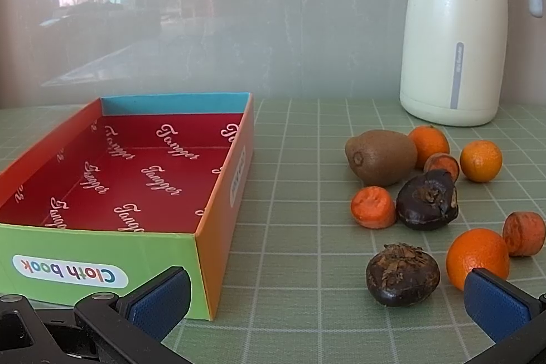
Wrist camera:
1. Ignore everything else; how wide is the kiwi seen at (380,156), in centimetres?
5.9 centimetres
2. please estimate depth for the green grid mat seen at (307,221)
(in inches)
12.1 inches
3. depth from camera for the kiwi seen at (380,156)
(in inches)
13.1 inches
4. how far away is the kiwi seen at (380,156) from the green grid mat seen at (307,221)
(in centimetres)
7.9 centimetres
